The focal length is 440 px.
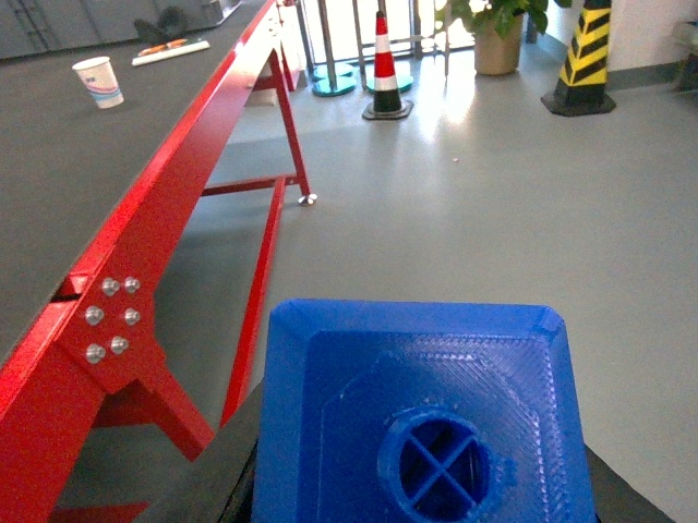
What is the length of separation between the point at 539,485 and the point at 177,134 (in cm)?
85.5

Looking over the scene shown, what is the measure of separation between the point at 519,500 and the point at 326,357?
1.32 inches

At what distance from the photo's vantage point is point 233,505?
0.063 metres

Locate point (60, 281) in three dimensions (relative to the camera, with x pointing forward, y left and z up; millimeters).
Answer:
(477, 325, -10)

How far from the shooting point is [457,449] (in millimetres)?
63

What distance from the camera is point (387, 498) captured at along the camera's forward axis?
6.1 cm

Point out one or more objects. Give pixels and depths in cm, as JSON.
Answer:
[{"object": "paper cup", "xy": [97, 81], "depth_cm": 92.5}]

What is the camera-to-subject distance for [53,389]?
1.341ft

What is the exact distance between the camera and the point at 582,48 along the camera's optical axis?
7.928 ft

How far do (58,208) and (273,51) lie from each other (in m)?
1.318

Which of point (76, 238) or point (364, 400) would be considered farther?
point (76, 238)

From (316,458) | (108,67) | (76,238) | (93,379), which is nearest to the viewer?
(316,458)

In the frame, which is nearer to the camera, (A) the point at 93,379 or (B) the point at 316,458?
(B) the point at 316,458

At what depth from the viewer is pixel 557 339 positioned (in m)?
0.065

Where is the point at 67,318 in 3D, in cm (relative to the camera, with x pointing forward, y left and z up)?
(43.6, 29.0, -4.6)

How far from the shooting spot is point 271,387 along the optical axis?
0.215 feet

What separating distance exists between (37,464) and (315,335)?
44.9cm

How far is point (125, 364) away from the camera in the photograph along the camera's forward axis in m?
0.511
